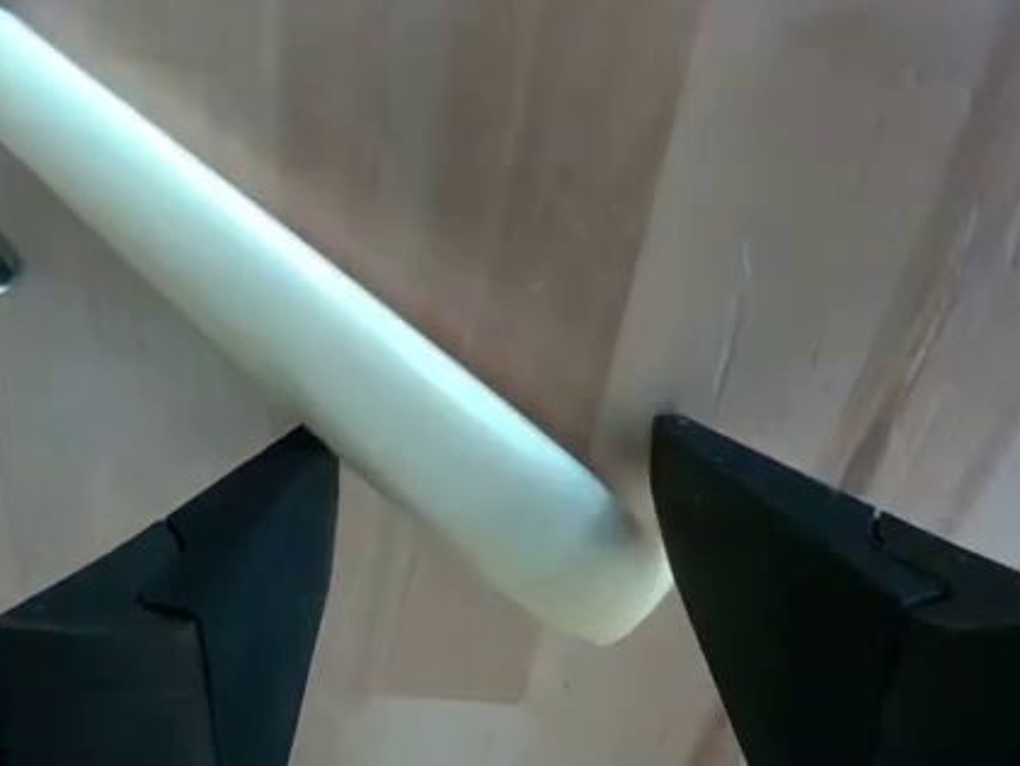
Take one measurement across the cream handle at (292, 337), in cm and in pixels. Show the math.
Actual size: about 1.6 cm
Endpoints: (259, 378), (345, 274)
Size in the image = sqrt((345 - 259)^2 + (378 - 274)^2) = 135 px
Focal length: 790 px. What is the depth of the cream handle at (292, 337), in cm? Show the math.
Depth = focal length * actual size / size in the image = 790 * 1.6 / 135 = 9.4 cm
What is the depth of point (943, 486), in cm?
11.1
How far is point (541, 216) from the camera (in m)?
0.09
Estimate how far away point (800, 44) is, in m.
0.08
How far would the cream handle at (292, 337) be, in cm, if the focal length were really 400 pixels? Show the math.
Depth = focal length * actual size / size in the image = 400 * 1.6 / 135 = 4.7 cm
